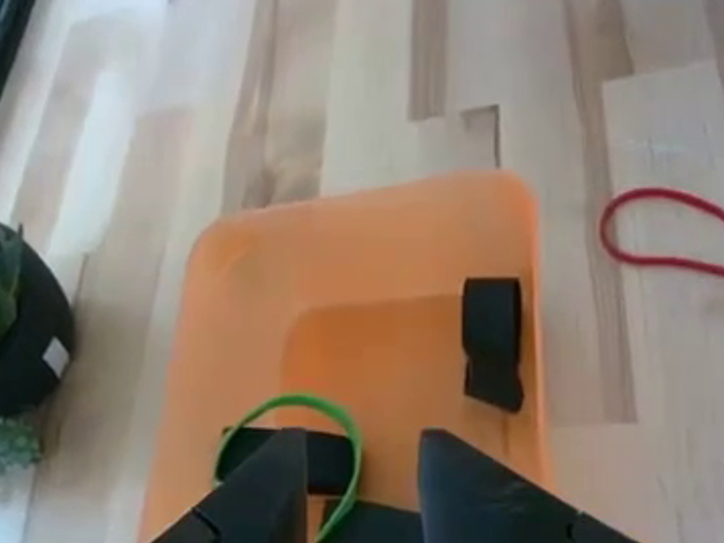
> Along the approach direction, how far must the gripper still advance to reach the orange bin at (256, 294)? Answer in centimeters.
Around 17 centimeters.
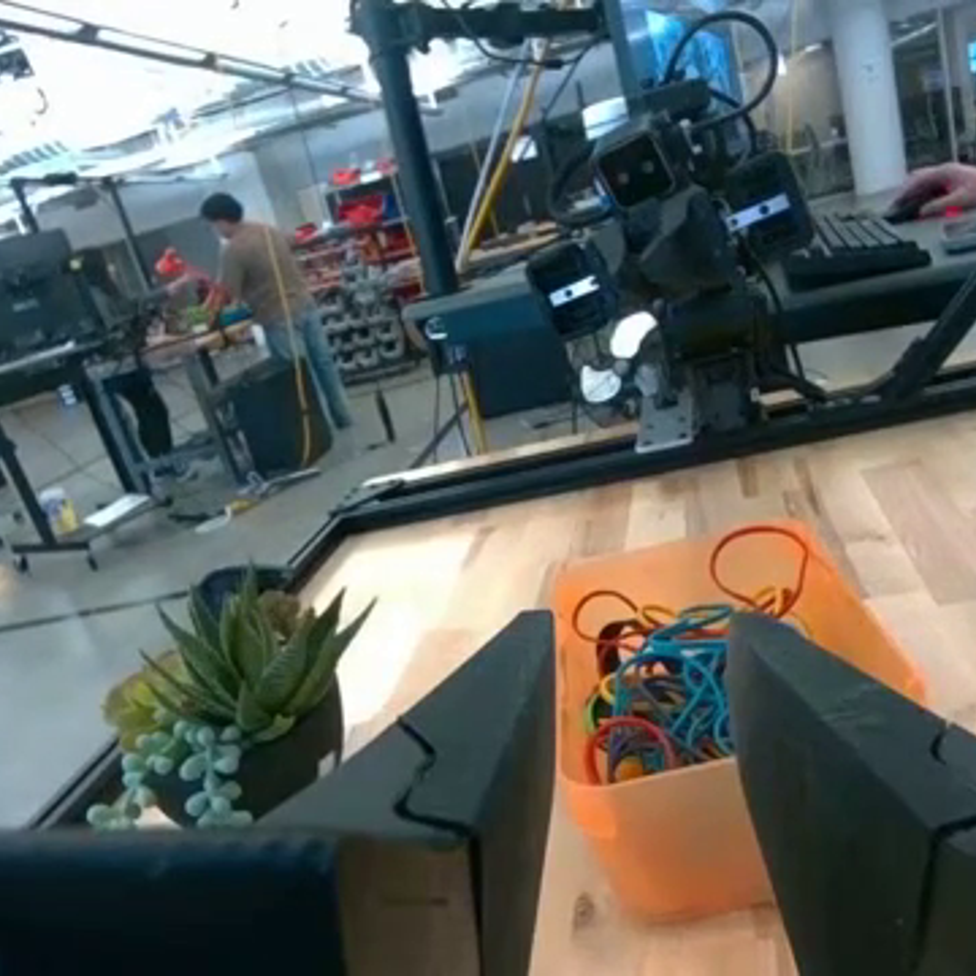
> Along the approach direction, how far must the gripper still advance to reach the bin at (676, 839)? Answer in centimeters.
Around 10 centimeters.
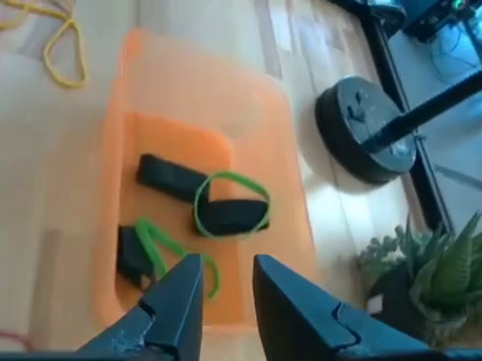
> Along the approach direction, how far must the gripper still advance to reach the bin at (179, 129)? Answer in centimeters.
Around 22 centimeters.
